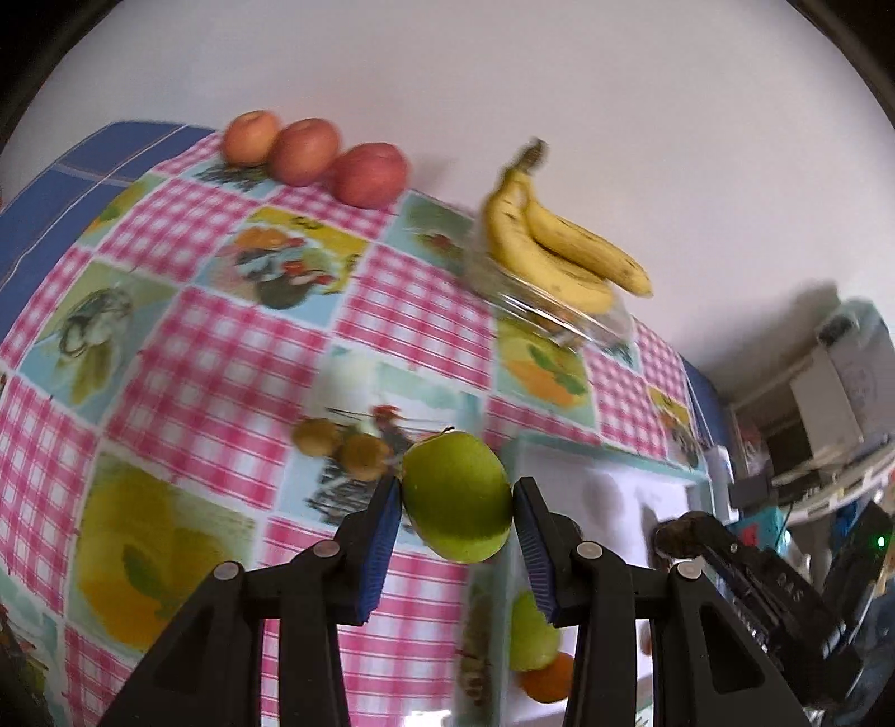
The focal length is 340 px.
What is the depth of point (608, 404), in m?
0.333
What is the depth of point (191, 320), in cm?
18.2
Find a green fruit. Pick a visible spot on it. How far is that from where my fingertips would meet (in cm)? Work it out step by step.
Where the fingertips would meet: at (452, 483), depth: about 13.1 cm
Green fruit: at (455, 488), depth: about 10.6 cm
Ahead = object depth - fingertip depth = 10.6 - 13.1 = -2.5 cm
Right of the fingertips: about 0.1 cm
Down from the fingertips: about -0.5 cm
Distance = sqrt(ahead^2 + right^2 + down^2) = sqrt((-2.5)^2 + 0.1^2 + (-0.5)^2) = 2.6 cm
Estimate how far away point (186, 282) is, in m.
0.189
